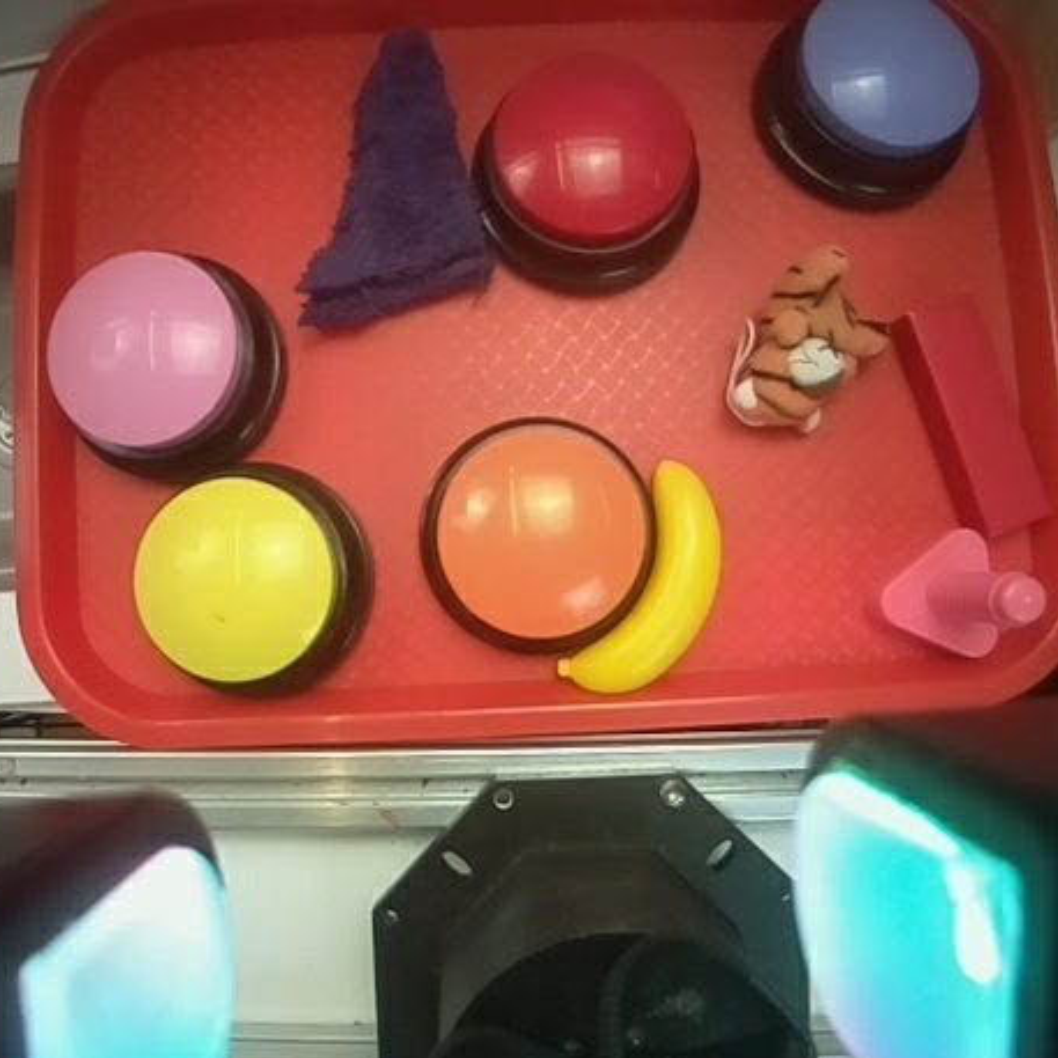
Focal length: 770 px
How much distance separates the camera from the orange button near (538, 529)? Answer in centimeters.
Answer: 26.3cm
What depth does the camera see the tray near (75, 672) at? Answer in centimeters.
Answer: 28.6cm
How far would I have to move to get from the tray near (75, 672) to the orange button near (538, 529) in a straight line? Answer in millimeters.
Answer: 186mm
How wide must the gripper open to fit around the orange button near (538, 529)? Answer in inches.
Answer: 3.2in
